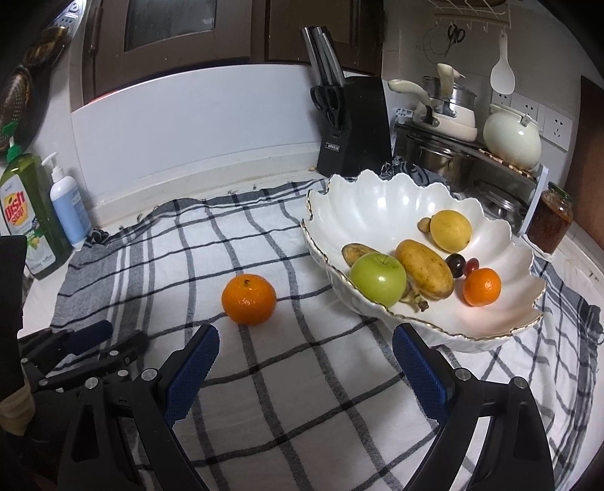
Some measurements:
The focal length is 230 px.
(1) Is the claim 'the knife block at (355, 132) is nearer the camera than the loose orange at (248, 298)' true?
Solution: no
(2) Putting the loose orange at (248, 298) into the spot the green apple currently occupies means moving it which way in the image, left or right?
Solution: right
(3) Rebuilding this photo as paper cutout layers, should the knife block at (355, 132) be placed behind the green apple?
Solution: yes
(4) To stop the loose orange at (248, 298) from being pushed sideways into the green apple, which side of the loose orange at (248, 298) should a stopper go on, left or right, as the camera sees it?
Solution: right
